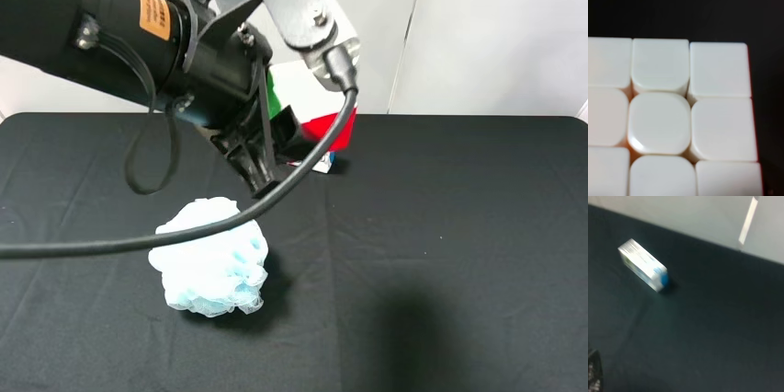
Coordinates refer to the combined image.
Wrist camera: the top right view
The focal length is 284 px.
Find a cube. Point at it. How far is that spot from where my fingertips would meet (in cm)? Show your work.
Where the fingertips would meet: pixel (653, 161), depth ≈ 12.4 cm
Cube: pixel (659, 123), depth ≈ 8.1 cm
Ahead = object depth - fingertip depth = 8.1 - 12.4 = -4.3 cm
Right of the fingertips ≈ 0.1 cm
Down from the fingertips ≈ -2.1 cm
Distance = sqrt(ahead^2 + right^2 + down^2) = sqrt((-4.3)^2 + 0.1^2 + (-2.1)^2) = 4.8 cm
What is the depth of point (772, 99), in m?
0.36
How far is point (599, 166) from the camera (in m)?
0.08
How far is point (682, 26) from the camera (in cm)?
44.9
